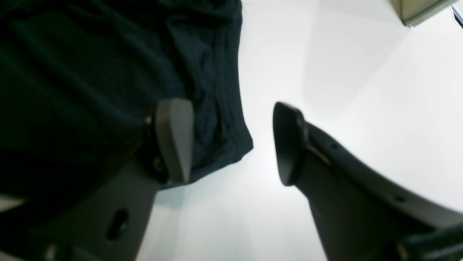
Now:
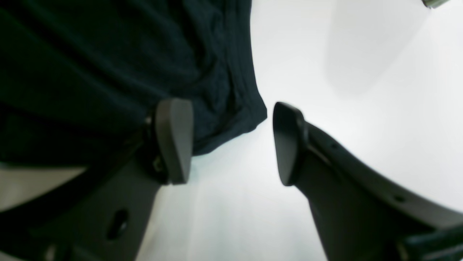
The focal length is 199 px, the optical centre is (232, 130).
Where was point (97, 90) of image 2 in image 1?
[90, 126]
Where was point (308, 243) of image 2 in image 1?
out of view
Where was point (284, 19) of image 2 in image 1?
[270, 53]
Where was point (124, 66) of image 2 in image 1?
[117, 101]
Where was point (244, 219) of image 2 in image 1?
[229, 247]
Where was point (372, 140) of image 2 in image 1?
hidden
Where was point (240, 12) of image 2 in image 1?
[229, 48]
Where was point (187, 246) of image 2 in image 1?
out of view
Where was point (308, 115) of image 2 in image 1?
hidden
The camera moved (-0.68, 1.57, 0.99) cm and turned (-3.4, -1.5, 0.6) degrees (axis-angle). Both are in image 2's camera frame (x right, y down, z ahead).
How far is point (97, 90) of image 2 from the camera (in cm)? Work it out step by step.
Match in image 1: (90, 126)
Lens distortion: small
With the camera's turn undone = (90, 126) rotated by (3.4, 1.5, -0.6) degrees = (97, 116)
Disparity in y = 116 − 90 = 26 px
Pixels from centre = 116 − 130 = -14 px
Depth = (focal length × move down − pixels from centre × move ahead) / disparity = (199 × 1.57 − (-14) × 0.99) / 26 = (312.43 − (-13.86)) / 26 = 326.29 / 26 = 12.5 cm
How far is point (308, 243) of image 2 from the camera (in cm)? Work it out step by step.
Match in image 1: out of view, so can't triangulate
Depth by eye ≈ 17.2 cm
